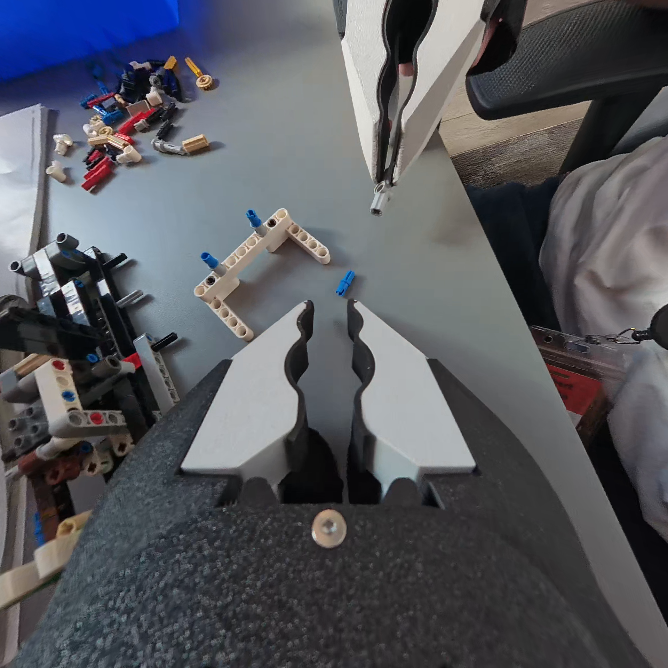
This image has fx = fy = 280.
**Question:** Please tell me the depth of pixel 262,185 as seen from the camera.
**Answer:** 7.5 in.

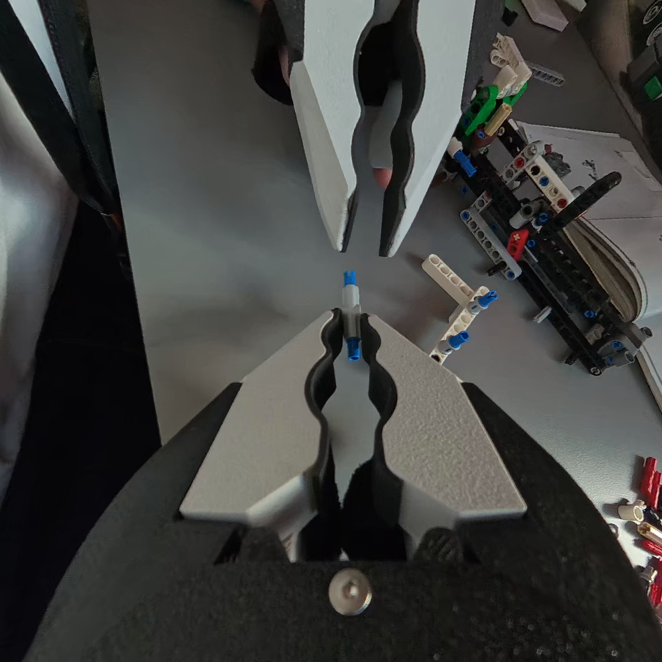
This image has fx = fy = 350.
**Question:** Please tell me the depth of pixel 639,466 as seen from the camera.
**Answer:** 7.5 in.

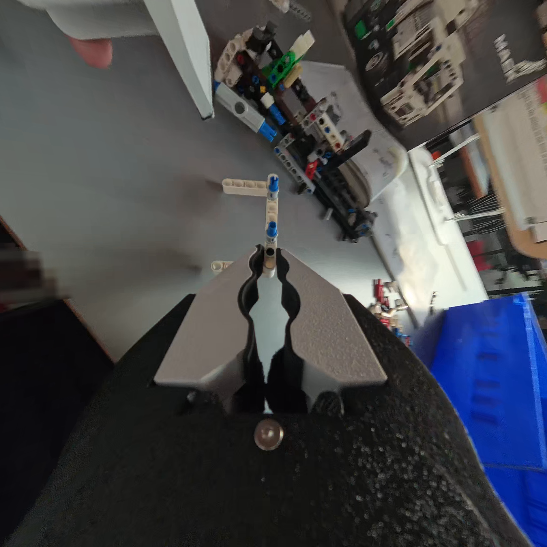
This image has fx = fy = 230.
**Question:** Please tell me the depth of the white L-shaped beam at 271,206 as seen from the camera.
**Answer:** 5.8 in.

